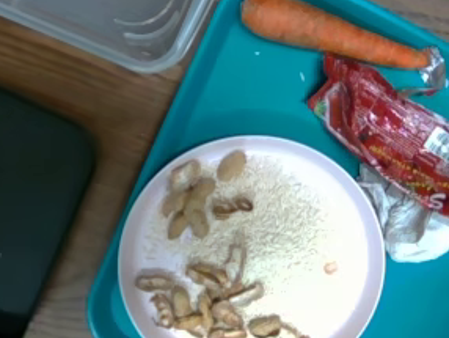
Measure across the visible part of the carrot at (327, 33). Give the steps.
True size ≈ 12.7 cm
Endpoints: (242, 5), (423, 65)
Apparent size = √((423 - 242)² + (65 - 5)²) = 191 px
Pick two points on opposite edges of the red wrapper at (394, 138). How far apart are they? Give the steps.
True size ≈ 5.4 cm
Endpoints: (374, 167), (418, 105)
Apparent size = √((418 - 374)² + (167 - 105)²) = 76 px
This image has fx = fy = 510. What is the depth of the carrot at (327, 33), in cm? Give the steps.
Distance from the camera = focal length · true size / apparent size = 510 · 12.7 / 191 = 33.9 cm
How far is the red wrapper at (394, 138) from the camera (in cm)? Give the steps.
Distance from the camera = focal length · true size / apparent size = 510 · 5.4 / 76 = 36.2 cm
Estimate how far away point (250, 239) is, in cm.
36.4
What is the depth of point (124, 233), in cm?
35.3
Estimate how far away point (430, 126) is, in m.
0.348
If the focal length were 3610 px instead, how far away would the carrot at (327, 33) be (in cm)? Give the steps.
Distance from the camera = focal length · true size / apparent size = 3610 · 12.7 / 191 = 240.0 cm
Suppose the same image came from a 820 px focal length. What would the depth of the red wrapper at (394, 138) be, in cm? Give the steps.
Distance from the camera = focal length · true size / apparent size = 820 · 5.4 / 76 = 58.3 cm
